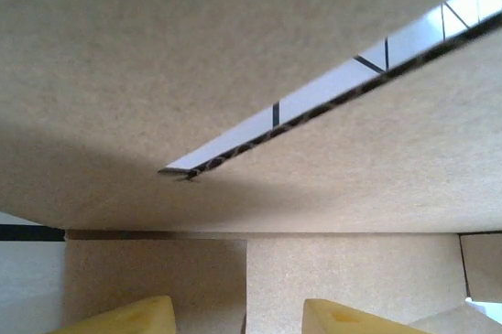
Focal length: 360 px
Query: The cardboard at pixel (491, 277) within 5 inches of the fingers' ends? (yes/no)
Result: No
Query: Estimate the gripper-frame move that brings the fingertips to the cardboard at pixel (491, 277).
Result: 6.9 inches right, 3.7 inches down, 4.9 inches forward
